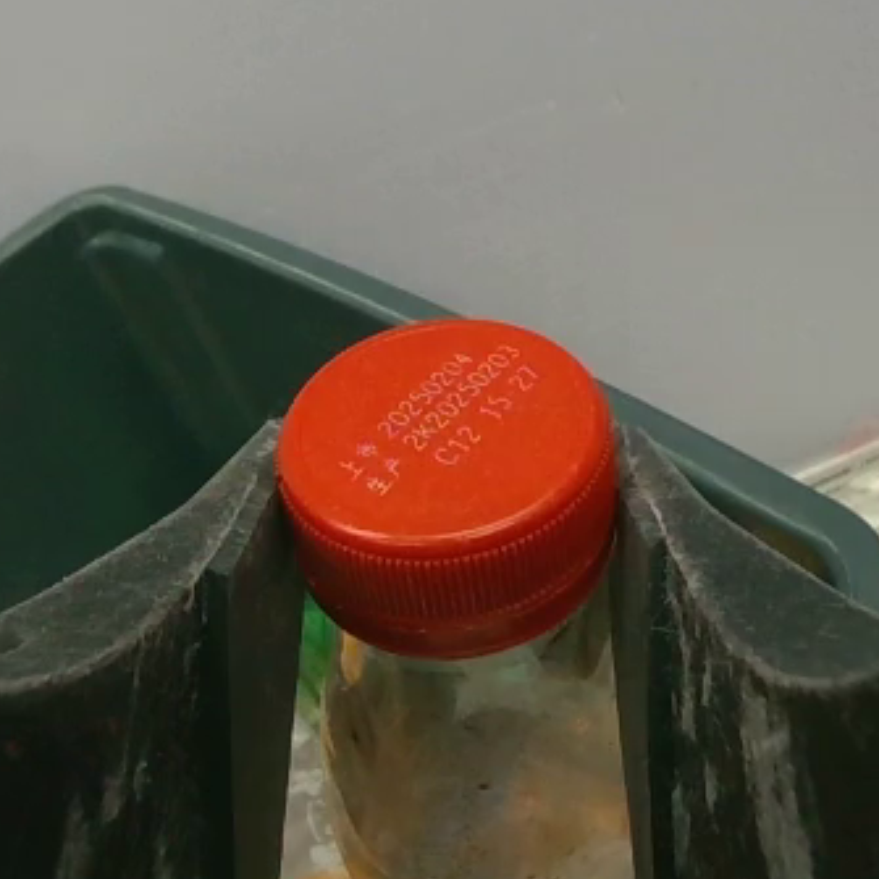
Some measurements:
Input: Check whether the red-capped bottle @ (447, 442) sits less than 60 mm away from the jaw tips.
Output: yep
